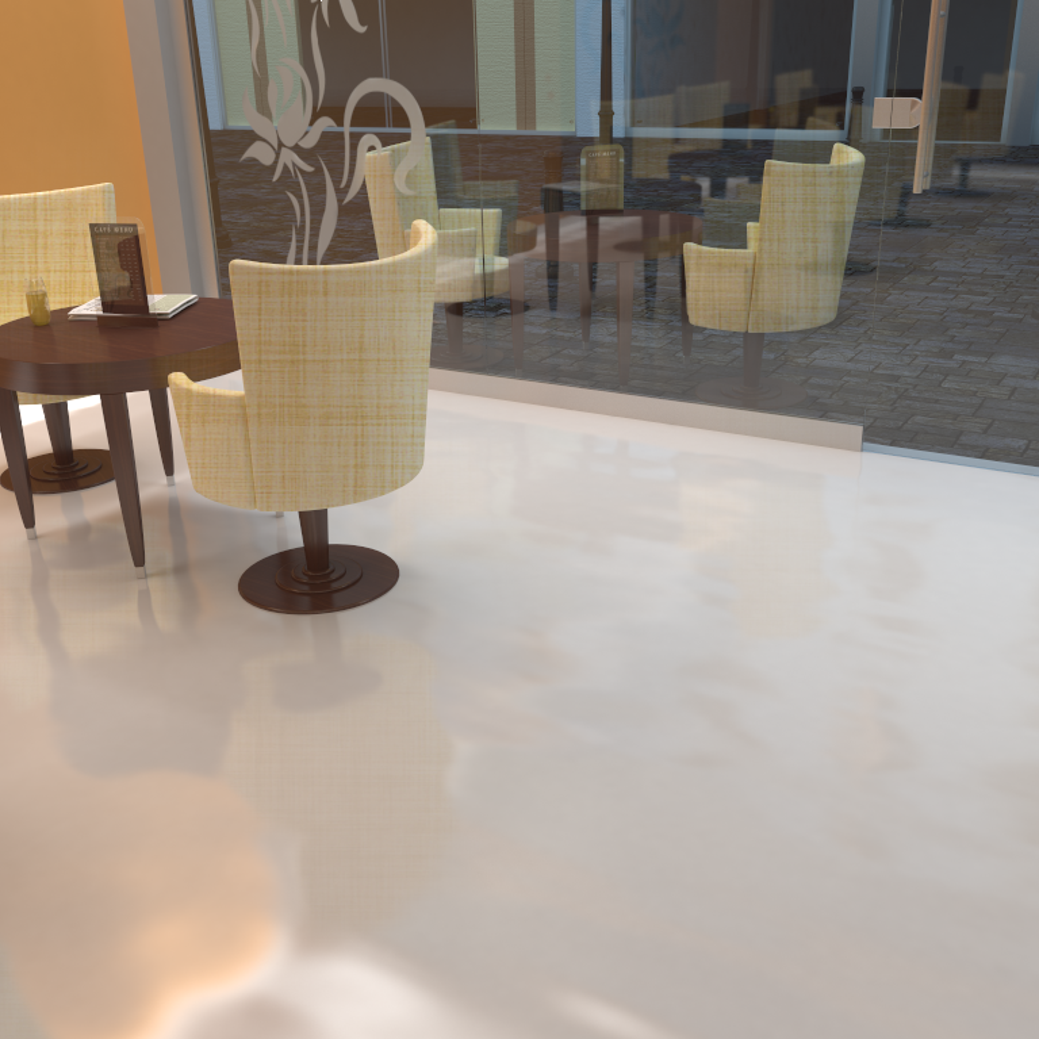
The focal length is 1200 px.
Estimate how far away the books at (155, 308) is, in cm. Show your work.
Opposite edges: (74, 307), (190, 306)
Real span ≈ 38.0 cm
Span in the image = √((190 - 74)² + (307 - 306)²) = 116 px
Distance = focal length · real span / span in the image = 1200 · 38.0 / 116 = 393.1 cm
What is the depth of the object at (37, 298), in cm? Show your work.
Opposite edges: (32, 277), (42, 326)
Real span ≈ 15.5 cm
Span in the image = √((42 - 32)² + (326 - 277)²) = 50 px
Distance = focal length · real span / span in the image = 1200 · 15.5 / 50 = 372.0 cm
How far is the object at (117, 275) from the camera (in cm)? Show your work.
Opposite edges: (116, 222), (124, 318)
Real span ≈ 29.4 cm
Span in the image = √((124 - 116)² + (318 - 222)²) = 96 px
Distance = focal length · real span / span in the image = 1200 · 29.4 / 96 = 367.5 cm
